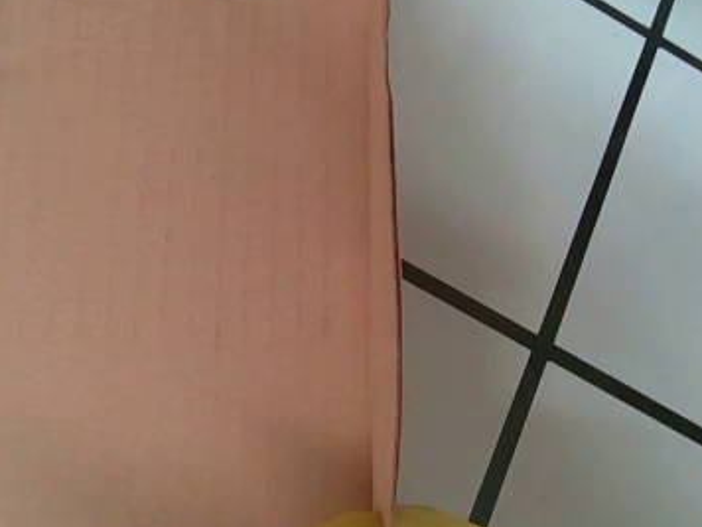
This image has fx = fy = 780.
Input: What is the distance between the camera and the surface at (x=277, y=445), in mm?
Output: 128 mm
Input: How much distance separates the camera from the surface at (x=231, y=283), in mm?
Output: 136 mm
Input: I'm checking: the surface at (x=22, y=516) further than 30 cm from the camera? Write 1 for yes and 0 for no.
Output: 0
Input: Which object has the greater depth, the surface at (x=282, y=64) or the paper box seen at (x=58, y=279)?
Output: The surface at (x=282, y=64)
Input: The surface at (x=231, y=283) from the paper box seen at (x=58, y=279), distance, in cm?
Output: 2.8 cm
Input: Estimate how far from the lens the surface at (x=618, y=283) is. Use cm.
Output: 17.4 cm
